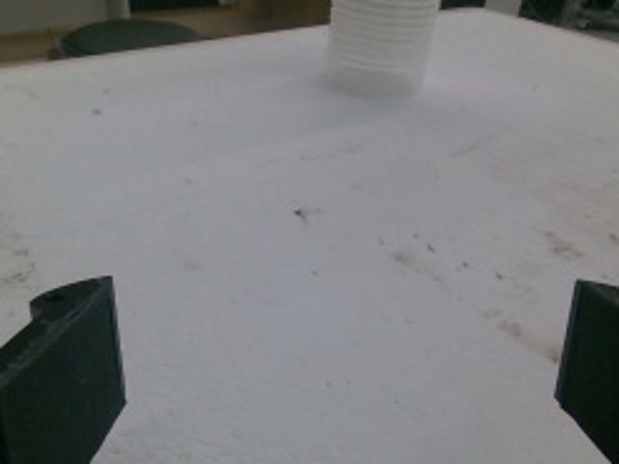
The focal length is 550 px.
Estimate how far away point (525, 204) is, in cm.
27.4
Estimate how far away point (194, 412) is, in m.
0.155
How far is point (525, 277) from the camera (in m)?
0.223
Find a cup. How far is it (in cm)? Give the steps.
Pixel: (382, 31)
Opposite edges: (329, 48), (429, 48)
Apparent size = 429 - 329 = 100 px
True size ≈ 6.7 cm
Distance from the camera = focal length · true size / apparent size = 550 · 6.7 / 100 = 36.9 cm
